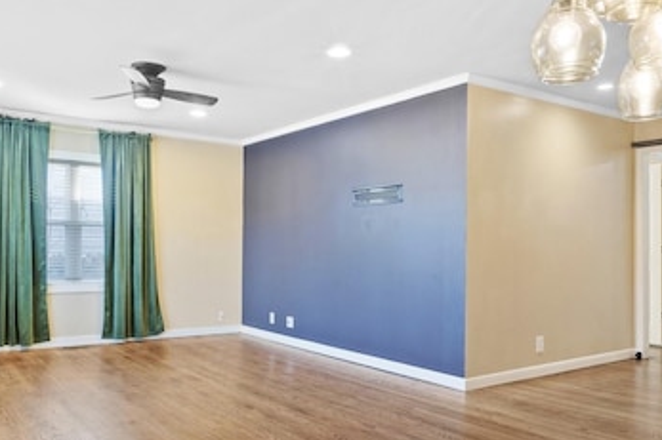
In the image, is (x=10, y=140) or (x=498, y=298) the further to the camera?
(x=10, y=140)

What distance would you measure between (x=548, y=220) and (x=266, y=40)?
10.1ft

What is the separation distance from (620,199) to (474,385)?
2.79m

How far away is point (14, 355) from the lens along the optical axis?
595 cm

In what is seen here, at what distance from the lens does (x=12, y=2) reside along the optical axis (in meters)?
3.49

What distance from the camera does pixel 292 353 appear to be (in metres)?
6.40

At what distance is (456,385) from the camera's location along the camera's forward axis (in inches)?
191

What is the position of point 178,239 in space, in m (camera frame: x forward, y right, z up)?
(7.43, -1.94, -0.25)

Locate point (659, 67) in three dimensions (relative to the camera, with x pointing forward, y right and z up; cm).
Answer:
(194, 101, 47)

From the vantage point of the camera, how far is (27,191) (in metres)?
6.27

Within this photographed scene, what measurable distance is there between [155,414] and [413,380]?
227 centimetres

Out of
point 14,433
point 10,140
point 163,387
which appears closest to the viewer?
point 14,433

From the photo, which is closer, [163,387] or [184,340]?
[163,387]

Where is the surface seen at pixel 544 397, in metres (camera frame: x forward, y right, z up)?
(4.66, 1.65, -1.39)

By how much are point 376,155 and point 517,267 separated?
1673 millimetres

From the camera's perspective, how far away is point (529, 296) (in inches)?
211

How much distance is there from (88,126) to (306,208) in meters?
2.68

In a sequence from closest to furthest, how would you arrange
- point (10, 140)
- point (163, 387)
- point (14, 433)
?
point (14, 433) → point (163, 387) → point (10, 140)

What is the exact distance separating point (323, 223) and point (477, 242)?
78.9 inches

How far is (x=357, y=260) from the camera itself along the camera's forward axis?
599 cm

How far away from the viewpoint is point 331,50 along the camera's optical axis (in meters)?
4.36

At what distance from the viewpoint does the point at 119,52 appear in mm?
4390

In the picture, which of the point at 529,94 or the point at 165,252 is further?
the point at 165,252
